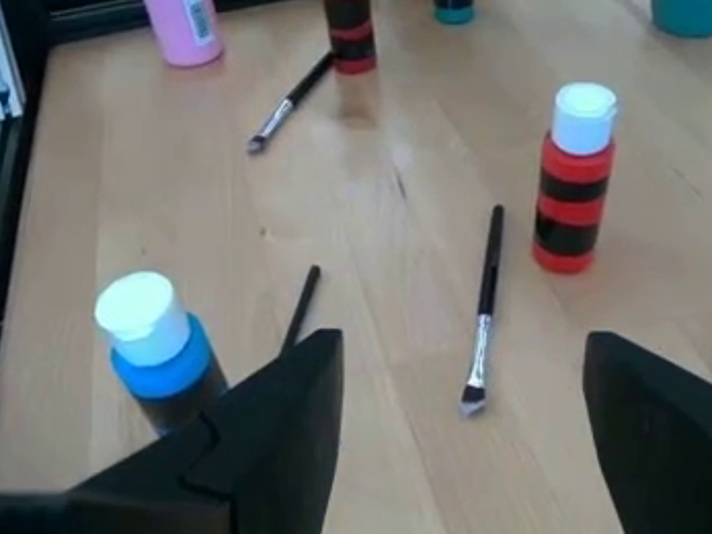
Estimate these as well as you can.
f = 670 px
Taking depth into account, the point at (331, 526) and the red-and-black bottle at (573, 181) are 18.6 cm apart.
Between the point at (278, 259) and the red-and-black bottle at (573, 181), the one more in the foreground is the red-and-black bottle at (573, 181).
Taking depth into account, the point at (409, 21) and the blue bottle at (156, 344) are 41.3 cm apart.
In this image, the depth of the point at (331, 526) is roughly 27.5 cm.
